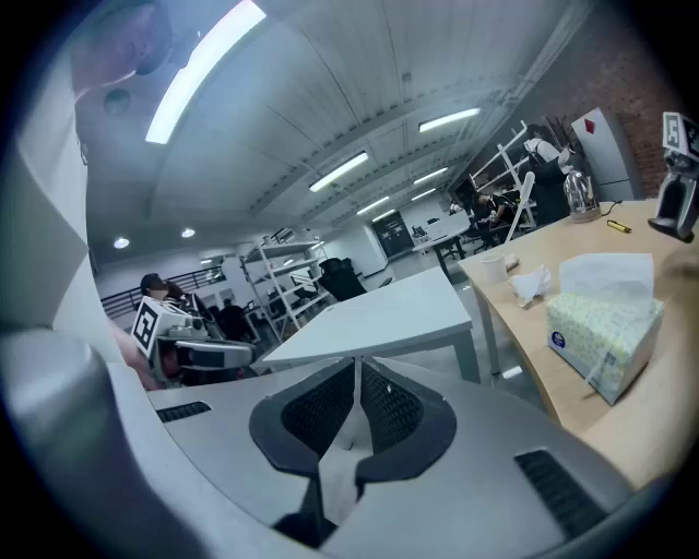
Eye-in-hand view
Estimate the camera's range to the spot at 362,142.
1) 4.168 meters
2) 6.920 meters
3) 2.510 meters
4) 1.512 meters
3
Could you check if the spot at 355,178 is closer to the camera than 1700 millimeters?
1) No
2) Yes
1
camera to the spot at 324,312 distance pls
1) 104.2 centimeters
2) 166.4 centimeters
1
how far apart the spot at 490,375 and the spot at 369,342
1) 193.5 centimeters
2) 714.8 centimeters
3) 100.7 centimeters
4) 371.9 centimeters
3
